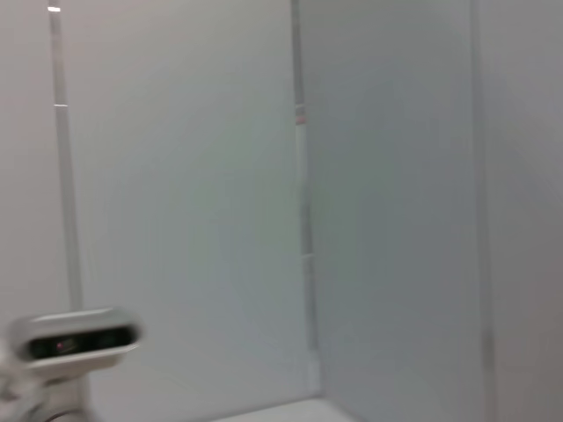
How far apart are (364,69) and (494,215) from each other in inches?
12.48

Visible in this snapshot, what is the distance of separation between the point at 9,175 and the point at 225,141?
0.329 m

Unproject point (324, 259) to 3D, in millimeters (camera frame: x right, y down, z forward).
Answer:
(66, 86, 958)

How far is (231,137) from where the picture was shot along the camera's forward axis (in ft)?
2.980

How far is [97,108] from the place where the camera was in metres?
0.815

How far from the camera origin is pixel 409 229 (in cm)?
75.9

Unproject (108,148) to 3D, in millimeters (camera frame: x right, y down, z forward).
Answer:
(-275, -99, 824)

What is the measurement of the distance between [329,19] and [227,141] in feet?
0.865

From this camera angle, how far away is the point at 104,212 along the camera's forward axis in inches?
32.47

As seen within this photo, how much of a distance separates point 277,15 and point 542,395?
71.2 centimetres

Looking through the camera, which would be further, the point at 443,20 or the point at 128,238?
the point at 128,238

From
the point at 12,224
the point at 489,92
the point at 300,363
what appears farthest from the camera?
the point at 300,363

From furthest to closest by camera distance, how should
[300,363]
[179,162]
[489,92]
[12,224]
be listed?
[300,363], [179,162], [12,224], [489,92]

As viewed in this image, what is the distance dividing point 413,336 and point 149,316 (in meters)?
0.414

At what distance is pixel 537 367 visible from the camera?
596 mm

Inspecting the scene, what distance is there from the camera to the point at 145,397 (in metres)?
0.868

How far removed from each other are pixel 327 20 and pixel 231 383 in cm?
63.8

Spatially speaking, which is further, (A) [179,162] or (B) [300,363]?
(B) [300,363]

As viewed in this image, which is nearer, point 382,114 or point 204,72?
point 382,114

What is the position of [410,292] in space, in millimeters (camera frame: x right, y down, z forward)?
(176, 115, 768)

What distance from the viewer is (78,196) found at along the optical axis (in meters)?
0.809

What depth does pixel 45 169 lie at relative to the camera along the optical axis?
789 mm

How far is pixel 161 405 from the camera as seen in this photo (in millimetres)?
879
